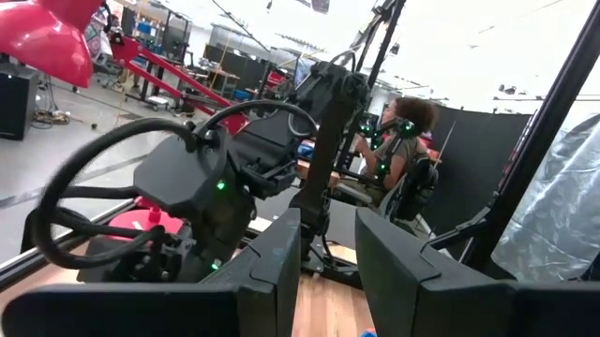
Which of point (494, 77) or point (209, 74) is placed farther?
point (209, 74)

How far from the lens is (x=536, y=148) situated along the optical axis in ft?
1.89

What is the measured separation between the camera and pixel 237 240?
291 millimetres

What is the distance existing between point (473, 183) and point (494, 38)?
7.431ft

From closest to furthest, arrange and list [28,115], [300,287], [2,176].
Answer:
[300,287]
[2,176]
[28,115]

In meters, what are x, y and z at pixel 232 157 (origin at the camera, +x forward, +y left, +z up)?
(0.262, 0.060, 0.011)

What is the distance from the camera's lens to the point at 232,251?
0.949 feet

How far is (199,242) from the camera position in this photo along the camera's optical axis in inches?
10.35

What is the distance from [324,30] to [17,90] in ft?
13.37

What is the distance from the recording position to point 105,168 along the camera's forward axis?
2.91 metres

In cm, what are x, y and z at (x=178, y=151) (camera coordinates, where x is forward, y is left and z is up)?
(23.7, 9.6, 1.6)

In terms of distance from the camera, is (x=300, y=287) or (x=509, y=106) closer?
(x=300, y=287)

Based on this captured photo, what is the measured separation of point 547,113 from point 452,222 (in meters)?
3.36

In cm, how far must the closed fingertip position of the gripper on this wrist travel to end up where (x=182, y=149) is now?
16.9

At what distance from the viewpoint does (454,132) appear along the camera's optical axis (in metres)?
4.14

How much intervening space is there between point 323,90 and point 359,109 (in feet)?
0.36

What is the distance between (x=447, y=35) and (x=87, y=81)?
5156 mm

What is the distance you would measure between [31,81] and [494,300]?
12.605ft

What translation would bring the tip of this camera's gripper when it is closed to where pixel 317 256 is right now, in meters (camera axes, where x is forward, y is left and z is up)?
(0.580, -0.025, -0.177)

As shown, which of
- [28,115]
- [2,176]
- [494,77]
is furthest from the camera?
[494,77]

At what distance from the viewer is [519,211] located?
2.52 metres

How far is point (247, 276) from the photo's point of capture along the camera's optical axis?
6.0 cm

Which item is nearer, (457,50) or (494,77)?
(494,77)

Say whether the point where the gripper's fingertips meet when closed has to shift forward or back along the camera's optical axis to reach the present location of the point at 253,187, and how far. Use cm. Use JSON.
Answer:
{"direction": "forward", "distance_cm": 18.3}

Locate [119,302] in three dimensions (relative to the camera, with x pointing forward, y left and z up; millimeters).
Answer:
(35, 21, -15)

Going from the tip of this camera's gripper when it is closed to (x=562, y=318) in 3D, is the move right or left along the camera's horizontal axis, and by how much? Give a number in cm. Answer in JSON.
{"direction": "right", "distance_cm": 2.1}

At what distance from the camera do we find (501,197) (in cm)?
60.6
